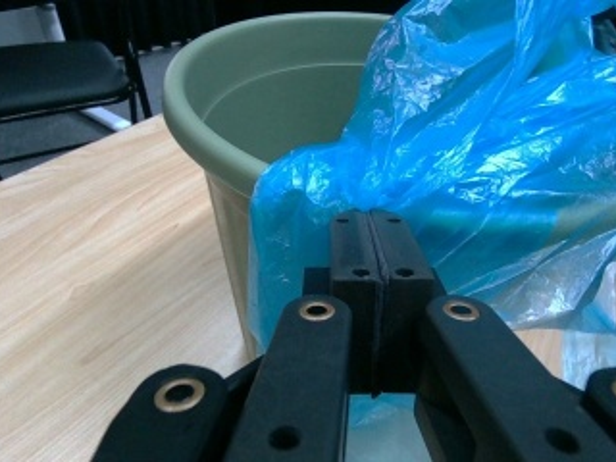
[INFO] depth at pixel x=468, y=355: 60 mm
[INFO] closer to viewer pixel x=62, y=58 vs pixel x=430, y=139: Pixel x=430, y=139
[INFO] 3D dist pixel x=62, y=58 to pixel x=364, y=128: 1276 mm
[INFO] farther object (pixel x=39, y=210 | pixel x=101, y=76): Pixel x=101, y=76
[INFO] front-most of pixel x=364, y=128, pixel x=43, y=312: Pixel x=364, y=128
